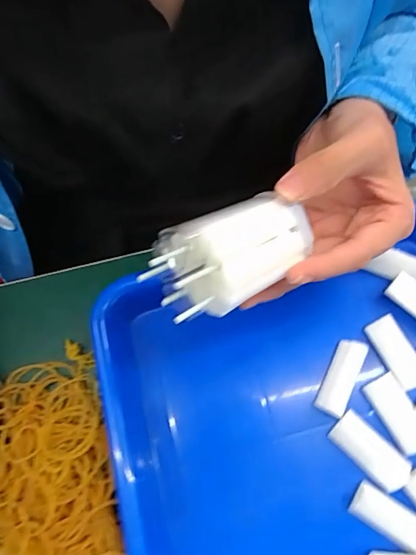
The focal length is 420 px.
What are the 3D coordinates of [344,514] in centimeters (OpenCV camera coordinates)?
(7.9, 13.7, 24.0)

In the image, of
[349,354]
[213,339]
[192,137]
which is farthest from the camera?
[213,339]

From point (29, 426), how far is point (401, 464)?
225 millimetres

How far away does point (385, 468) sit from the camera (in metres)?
0.24

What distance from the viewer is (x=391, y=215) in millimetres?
207

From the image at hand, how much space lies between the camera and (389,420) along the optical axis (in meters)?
0.25

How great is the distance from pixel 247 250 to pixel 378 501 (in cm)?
17.4

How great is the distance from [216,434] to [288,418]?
47 millimetres

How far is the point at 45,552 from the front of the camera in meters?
0.22

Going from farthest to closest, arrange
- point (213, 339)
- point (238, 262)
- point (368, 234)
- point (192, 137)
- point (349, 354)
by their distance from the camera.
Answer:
point (213, 339)
point (349, 354)
point (192, 137)
point (368, 234)
point (238, 262)

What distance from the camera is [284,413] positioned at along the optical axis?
26.6 cm

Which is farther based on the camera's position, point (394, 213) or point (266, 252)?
point (394, 213)

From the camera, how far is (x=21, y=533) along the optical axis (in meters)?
0.23

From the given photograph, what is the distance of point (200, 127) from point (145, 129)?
0.096 ft

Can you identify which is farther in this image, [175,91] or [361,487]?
[361,487]

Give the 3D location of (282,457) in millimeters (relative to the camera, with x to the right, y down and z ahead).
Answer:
(47, 112, 259)

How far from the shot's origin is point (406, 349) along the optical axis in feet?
0.85

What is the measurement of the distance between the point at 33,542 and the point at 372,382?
0.21m

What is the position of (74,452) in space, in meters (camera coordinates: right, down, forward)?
(-0.079, 0.104, 0.249)

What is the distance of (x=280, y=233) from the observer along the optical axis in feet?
0.59

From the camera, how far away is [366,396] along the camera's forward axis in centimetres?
26.0

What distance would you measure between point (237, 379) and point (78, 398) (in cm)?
10.5
